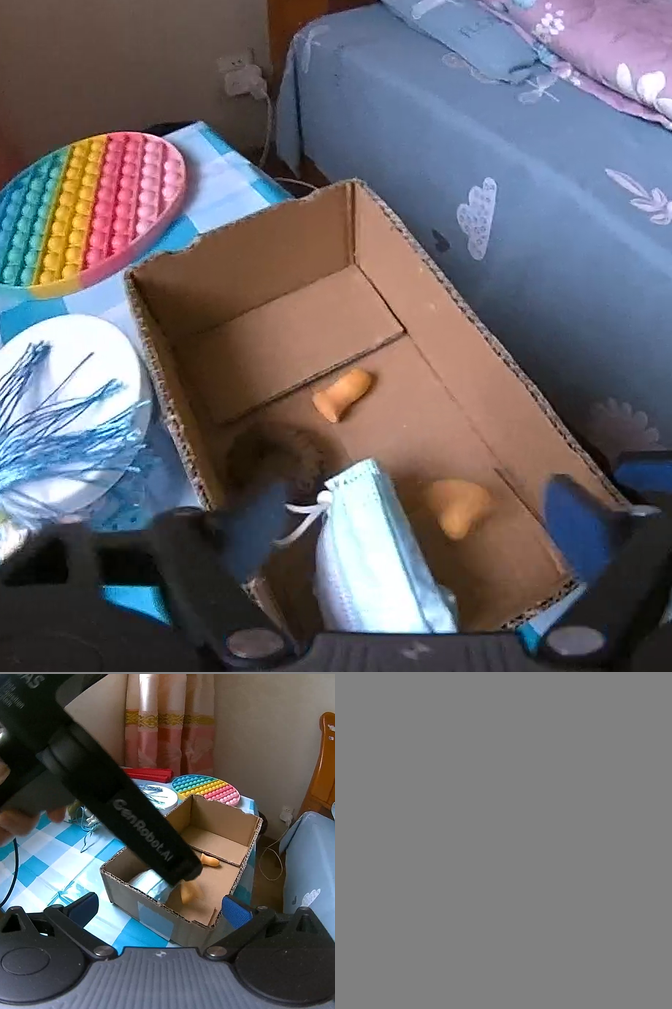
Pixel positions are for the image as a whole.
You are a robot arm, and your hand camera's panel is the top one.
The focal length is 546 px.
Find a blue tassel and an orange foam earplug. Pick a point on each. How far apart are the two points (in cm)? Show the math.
Blue tassel: at (57, 412), depth ≈ 19.4 cm
Orange foam earplug: at (342, 394), depth ≈ 28.2 cm
Offset in the image plane ≈ 11.4 cm
Depth offset = 28.2 - 19.4 = 8.8 cm
Straight-line distance = sqrt(offset in the image plane^2 + depth offset^2) = sqrt(11.4^2 + 8.8^2) = 14.4 cm
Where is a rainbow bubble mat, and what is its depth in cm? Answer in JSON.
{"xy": [86, 208], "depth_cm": 37.0}
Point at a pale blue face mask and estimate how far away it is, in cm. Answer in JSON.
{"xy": [378, 558], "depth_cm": 19.8}
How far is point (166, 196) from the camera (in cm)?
38.2
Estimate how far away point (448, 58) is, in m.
0.822
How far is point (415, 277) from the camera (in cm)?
27.3
